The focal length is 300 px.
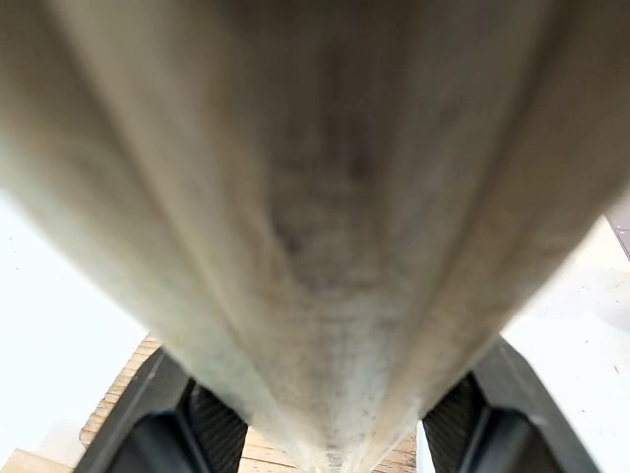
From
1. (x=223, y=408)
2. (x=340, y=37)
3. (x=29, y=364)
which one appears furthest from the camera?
(x=29, y=364)

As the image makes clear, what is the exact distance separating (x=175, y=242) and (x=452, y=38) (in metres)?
0.040

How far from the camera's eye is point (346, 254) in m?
0.040

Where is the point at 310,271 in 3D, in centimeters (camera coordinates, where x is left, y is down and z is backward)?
(0.2, 0.2, -4.2)

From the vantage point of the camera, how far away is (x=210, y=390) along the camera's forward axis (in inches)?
2.38

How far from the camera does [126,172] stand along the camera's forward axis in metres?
0.036

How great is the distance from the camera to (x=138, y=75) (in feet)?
0.102

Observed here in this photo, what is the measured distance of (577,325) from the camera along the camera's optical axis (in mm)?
262

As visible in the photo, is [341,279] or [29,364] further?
[29,364]

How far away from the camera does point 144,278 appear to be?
0.147ft

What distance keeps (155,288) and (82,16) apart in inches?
1.31

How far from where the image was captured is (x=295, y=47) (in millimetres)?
29

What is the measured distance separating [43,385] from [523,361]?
38.4cm

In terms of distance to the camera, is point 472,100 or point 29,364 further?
point 29,364

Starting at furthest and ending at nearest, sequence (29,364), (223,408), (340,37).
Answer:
1. (29,364)
2. (223,408)
3. (340,37)

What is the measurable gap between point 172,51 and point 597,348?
13.47 inches

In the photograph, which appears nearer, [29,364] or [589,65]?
[589,65]

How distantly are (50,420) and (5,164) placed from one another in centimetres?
33.1

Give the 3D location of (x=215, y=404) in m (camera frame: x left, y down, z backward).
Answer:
(0.023, 0.031, -0.062)

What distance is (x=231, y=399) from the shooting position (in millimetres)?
64

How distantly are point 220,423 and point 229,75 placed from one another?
0.212 ft

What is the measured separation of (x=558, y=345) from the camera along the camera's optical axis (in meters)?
0.255

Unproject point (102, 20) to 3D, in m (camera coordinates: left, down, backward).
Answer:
(0.021, -0.023, -0.028)
